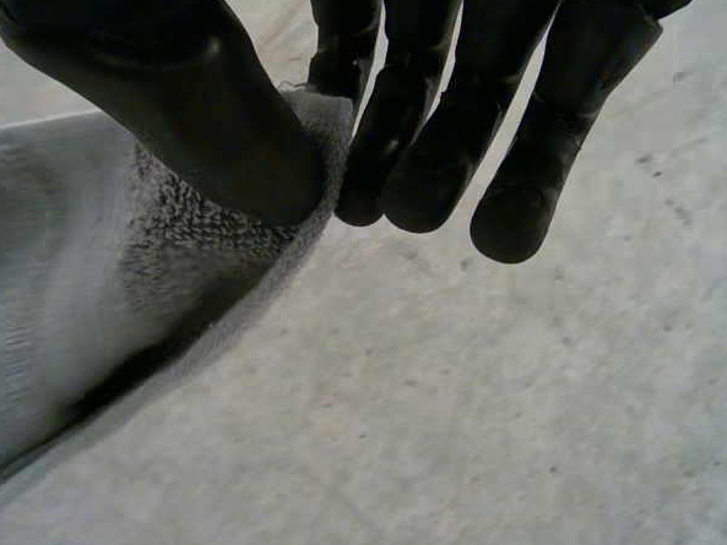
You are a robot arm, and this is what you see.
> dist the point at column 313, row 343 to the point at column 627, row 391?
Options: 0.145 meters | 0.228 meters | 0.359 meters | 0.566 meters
0.359 meters
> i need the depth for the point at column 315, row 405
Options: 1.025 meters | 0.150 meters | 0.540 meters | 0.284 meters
0.540 meters
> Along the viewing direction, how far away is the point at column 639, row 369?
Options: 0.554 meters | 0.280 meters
0.554 meters
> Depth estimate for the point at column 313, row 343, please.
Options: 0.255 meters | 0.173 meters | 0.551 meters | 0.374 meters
0.551 meters
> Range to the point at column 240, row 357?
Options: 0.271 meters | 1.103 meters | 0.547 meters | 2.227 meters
0.547 meters
